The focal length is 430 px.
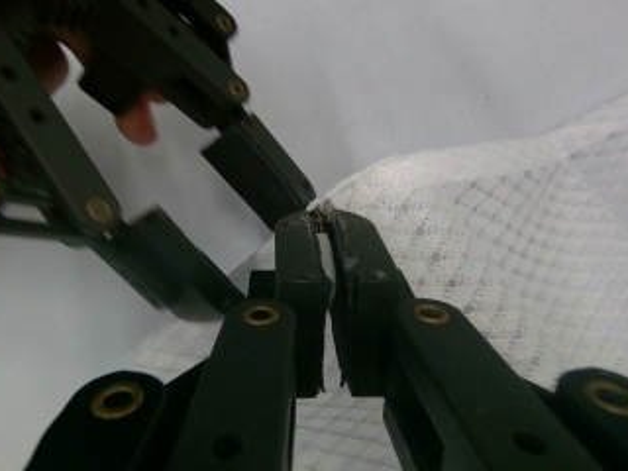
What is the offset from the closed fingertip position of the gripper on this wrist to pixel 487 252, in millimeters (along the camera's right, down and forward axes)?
(55, -1, 35)

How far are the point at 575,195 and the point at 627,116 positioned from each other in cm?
3.8

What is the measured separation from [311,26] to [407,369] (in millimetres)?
201

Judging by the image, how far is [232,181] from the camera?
5.59 inches

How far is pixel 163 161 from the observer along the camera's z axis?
0.199m

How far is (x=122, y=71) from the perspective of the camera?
0.446 feet

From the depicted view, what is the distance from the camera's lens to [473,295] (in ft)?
0.442

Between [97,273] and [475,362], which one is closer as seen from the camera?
[475,362]

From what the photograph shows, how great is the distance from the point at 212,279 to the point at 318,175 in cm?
8.4

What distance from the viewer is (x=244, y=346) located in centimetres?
6.2

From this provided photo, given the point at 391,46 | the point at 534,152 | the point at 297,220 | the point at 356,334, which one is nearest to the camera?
the point at 356,334

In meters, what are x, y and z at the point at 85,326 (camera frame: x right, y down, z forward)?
(-0.095, 0.038, 0.172)

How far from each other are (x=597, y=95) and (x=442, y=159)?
0.066 m

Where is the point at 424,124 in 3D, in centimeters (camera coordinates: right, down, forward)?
(4.6, -4.6, 18.0)

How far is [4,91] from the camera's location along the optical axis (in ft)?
0.287

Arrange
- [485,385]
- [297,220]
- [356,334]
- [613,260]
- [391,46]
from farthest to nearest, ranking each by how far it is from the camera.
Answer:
1. [391,46]
2. [613,260]
3. [297,220]
4. [356,334]
5. [485,385]

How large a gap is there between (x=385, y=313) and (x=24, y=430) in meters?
0.162

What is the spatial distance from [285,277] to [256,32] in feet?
0.633

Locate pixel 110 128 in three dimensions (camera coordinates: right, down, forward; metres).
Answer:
(-0.104, -0.055, 0.214)

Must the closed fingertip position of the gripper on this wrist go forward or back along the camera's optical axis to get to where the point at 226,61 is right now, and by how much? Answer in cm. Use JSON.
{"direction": "forward", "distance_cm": 2.8}

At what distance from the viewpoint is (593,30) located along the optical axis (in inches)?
7.20

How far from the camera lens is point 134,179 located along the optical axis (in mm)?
198

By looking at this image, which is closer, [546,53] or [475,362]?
[475,362]

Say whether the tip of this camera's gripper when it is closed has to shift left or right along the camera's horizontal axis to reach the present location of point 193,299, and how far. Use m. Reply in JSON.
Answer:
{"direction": "left", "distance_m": 0.035}

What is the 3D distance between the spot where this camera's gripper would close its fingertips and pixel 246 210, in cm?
7.5

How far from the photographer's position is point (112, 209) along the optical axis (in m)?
0.096

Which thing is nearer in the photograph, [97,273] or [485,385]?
[485,385]
